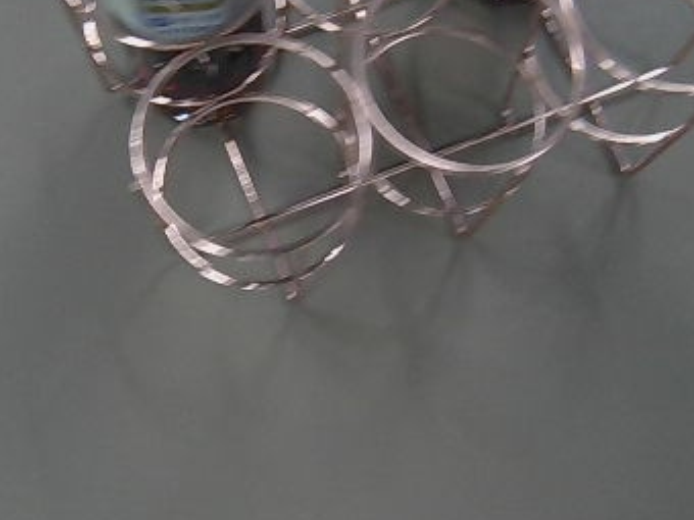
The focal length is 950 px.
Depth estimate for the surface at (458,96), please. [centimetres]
Approx. 48.0 centimeters.
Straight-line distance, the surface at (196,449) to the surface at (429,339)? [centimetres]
Approx. 12.1 centimeters.
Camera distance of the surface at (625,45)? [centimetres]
Approx. 49.1 centimeters.
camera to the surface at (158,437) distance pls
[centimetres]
Approx. 43.5 centimeters.
